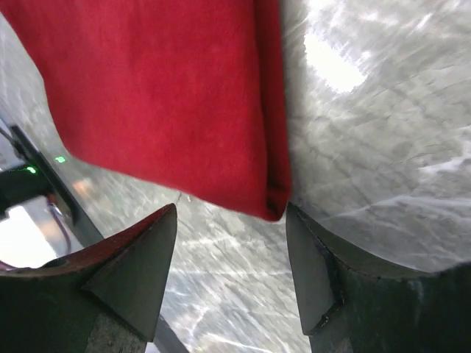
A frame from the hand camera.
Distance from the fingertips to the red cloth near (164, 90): 72 millimeters.
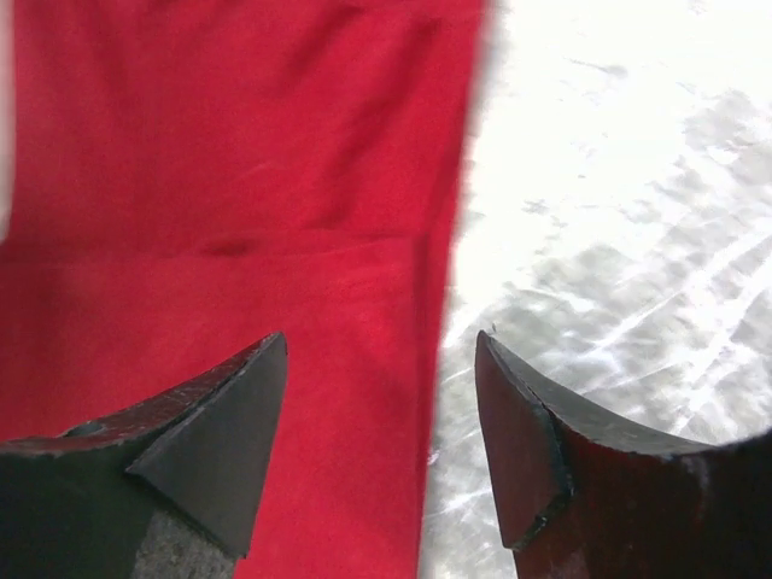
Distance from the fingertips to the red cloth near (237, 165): 131 millimeters.
